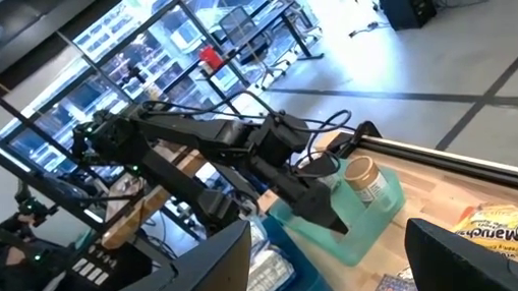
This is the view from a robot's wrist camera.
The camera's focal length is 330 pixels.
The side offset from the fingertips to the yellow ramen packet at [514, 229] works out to 9.0 in right.
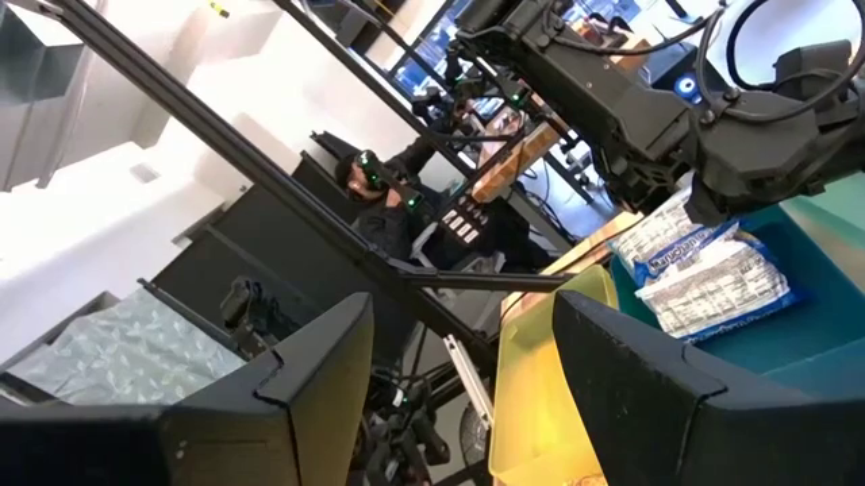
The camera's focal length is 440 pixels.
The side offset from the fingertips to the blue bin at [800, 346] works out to 12.3 in right.
